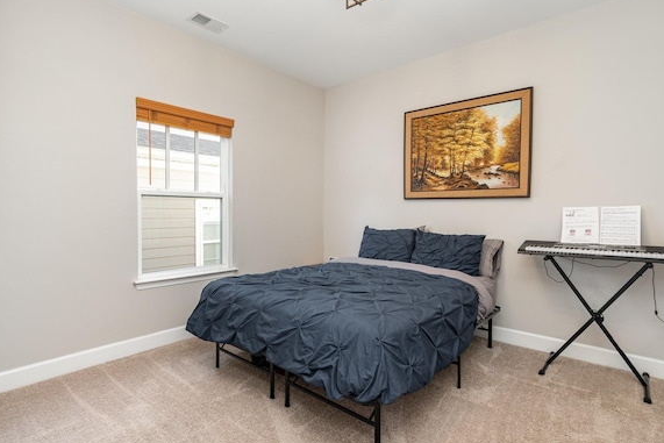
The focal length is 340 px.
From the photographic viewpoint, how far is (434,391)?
2252mm

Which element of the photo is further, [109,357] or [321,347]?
[109,357]

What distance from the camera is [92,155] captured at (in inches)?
100

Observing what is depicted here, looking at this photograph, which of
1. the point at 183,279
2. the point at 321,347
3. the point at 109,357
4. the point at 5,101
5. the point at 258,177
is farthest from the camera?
the point at 258,177

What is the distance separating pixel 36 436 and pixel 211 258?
1.90 m

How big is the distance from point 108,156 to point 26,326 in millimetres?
1322

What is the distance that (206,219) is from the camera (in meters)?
3.38

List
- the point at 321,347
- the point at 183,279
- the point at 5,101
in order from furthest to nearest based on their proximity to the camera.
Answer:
1. the point at 183,279
2. the point at 5,101
3. the point at 321,347

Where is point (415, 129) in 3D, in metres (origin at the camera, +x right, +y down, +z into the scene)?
(0.88, -0.98, 3.66)

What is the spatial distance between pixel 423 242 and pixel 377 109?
1686 mm

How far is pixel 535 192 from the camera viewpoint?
9.86ft

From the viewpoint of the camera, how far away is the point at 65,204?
7.94 feet

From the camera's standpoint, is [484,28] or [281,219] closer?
[484,28]

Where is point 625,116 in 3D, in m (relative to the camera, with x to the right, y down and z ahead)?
(2.18, -0.78, 2.62)

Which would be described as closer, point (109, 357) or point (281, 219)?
point (109, 357)

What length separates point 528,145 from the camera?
299 cm

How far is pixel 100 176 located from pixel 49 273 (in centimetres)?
79

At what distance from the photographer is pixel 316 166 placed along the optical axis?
14.5 feet

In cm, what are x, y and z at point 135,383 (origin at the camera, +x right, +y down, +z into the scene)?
(-135, 111, 229)

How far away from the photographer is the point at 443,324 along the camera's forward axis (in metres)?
2.00

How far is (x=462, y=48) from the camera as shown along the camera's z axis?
3.36 meters

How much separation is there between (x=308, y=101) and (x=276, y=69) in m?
0.61

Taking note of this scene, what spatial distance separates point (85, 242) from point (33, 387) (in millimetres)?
1008
